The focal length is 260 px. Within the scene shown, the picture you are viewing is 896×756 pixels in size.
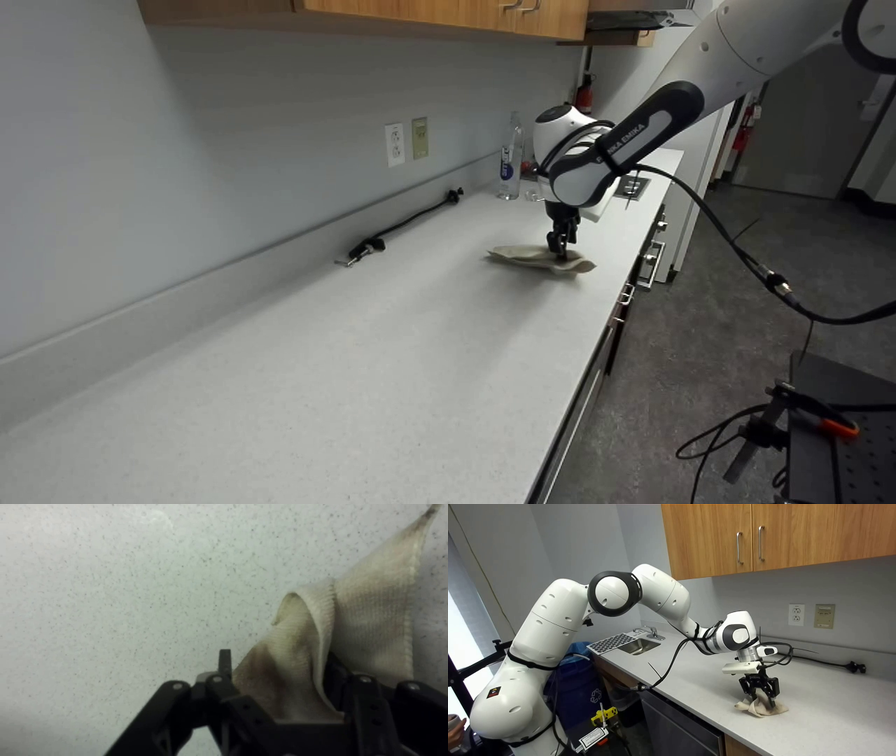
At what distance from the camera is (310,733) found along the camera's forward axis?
0.091 metres

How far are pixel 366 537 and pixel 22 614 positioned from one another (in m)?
0.348

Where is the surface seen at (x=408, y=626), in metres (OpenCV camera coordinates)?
(0.098, -0.002, 0.138)

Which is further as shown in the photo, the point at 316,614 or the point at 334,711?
the point at 334,711

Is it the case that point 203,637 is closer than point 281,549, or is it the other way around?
point 281,549

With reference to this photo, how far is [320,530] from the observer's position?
0.174 meters

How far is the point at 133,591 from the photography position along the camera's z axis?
23.5cm

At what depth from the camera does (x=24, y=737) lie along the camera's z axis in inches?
13.74

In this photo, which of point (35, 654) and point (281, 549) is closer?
point (281, 549)

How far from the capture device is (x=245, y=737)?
0.083 m

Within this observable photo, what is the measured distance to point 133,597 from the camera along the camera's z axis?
23.6cm

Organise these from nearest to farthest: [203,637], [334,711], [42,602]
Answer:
[334,711] → [203,637] → [42,602]

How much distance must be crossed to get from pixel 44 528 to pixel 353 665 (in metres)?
0.301

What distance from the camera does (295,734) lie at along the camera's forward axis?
0.089 metres

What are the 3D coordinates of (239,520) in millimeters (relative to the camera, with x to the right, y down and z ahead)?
(11, -81, 190)

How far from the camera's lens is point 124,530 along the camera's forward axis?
0.224m

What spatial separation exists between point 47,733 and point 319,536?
0.384 m

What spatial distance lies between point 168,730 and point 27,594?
0.929ft

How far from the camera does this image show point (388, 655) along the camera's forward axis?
0.487 ft

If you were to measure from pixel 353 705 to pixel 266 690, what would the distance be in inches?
3.13

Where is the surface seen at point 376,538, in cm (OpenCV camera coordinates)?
(9.7, -5.9, 16.5)

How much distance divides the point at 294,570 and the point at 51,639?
0.880 ft

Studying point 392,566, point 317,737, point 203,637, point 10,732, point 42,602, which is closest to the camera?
point 317,737
